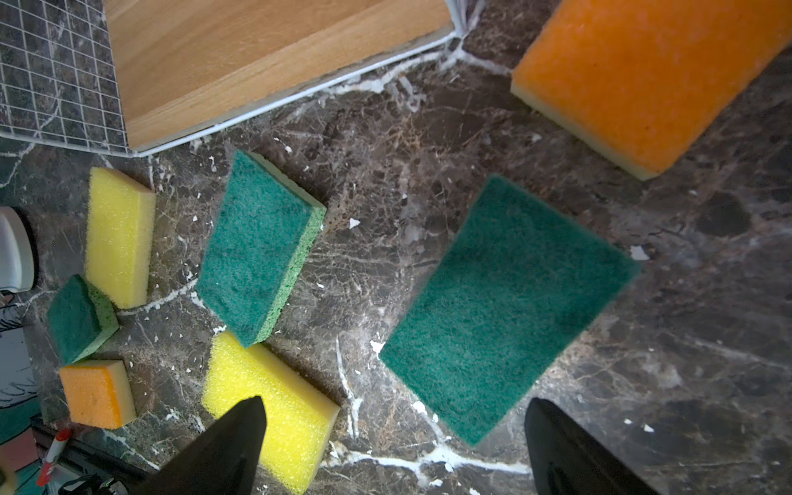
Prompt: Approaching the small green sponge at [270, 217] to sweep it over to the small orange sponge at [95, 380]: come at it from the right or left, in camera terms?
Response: Right.

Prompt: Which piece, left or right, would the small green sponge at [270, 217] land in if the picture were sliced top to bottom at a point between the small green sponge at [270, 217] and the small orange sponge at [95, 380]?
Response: Right.

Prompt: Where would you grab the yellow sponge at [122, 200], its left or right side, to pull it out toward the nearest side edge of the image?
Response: Left.

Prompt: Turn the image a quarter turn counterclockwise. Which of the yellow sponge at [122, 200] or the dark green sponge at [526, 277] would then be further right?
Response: The dark green sponge.

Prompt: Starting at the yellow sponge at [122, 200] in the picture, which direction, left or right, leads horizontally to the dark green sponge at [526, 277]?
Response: Right.

